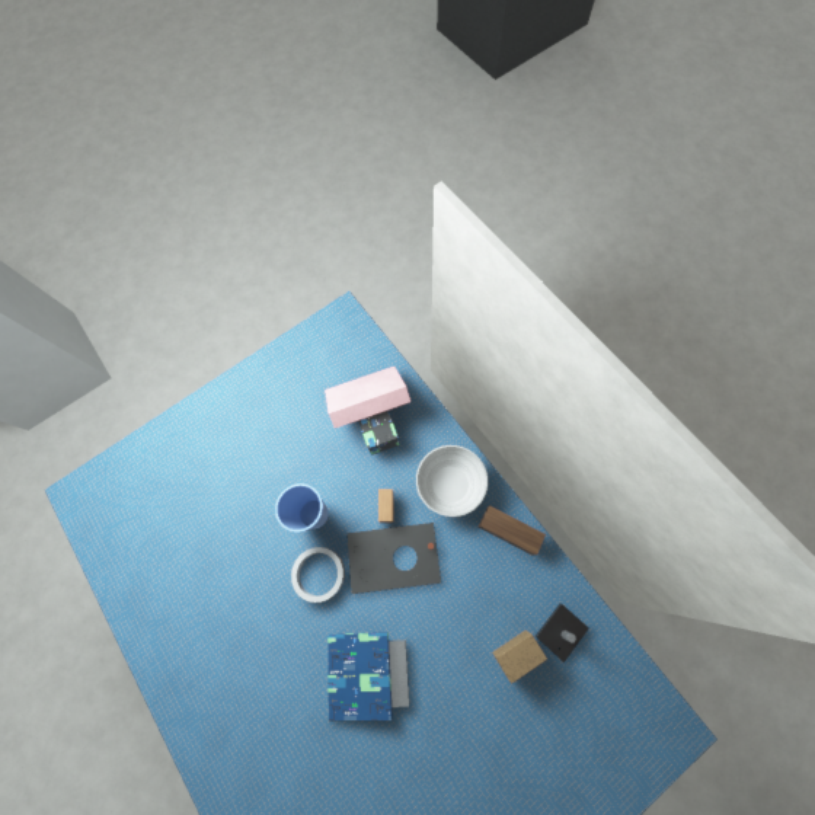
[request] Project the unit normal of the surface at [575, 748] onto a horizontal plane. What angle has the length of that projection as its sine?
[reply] 0 deg
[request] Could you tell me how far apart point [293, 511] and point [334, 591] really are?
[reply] 6.4 in
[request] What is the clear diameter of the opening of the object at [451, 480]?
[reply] 5.0 in
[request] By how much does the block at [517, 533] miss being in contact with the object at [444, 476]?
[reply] 0.7 in
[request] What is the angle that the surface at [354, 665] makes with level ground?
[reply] 11 deg
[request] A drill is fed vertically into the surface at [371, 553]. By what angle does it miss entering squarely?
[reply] 0 deg
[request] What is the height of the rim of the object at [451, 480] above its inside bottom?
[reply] 2.0 in
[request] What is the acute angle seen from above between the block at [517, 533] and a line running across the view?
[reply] 28 deg
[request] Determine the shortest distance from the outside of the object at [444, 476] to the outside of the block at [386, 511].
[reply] 1.9 in
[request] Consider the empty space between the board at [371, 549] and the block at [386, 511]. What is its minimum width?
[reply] 0.4 in
